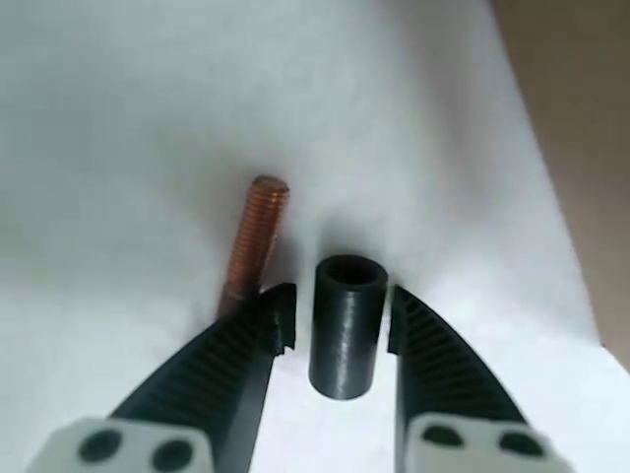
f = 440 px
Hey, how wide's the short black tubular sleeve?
0.019 meters
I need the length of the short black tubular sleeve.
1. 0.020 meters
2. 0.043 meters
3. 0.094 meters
2.
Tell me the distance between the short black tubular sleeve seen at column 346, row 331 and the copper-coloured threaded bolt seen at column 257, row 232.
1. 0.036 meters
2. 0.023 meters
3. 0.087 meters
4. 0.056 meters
1.
